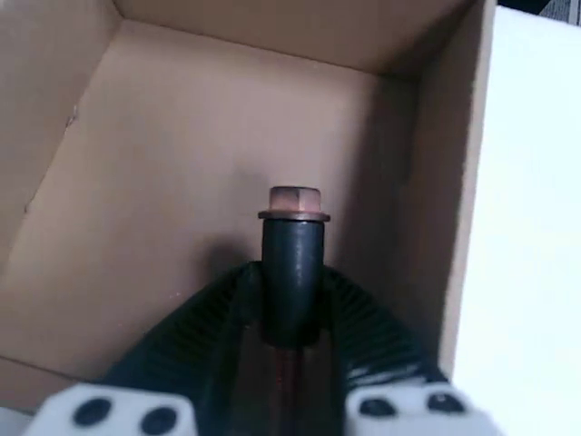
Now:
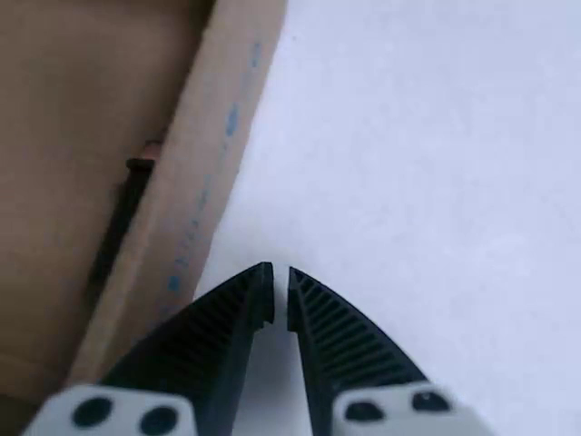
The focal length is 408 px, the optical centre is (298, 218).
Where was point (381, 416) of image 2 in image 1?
on the gripper
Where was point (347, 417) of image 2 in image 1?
on the gripper
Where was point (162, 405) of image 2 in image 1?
on the gripper
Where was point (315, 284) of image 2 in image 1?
on the gripper
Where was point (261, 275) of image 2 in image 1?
on the gripper
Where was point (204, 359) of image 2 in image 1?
on the gripper
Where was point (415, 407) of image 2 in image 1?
on the gripper
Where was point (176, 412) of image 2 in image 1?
on the gripper
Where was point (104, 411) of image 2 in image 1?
on the gripper
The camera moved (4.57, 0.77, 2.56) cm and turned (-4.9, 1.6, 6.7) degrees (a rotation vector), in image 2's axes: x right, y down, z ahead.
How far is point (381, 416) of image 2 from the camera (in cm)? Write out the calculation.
Match in image 1: it moves with the camera, so can't triangulate
Depth by eye ≈ 7.4 cm
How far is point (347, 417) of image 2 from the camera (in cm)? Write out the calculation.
Match in image 1: it moves with the camera, so can't triangulate
Depth by eye ≈ 7.4 cm
